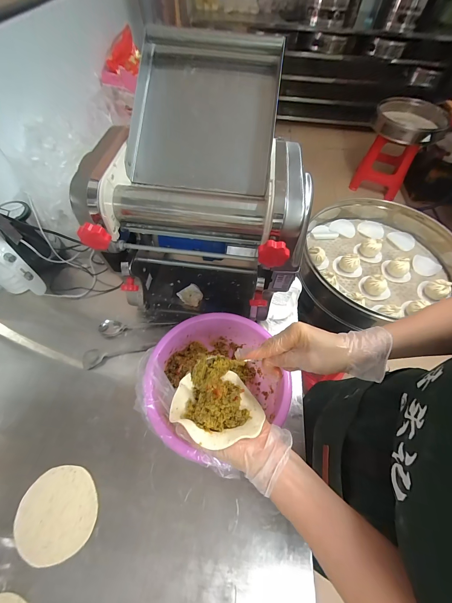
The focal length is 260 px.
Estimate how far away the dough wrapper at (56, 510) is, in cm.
44.4
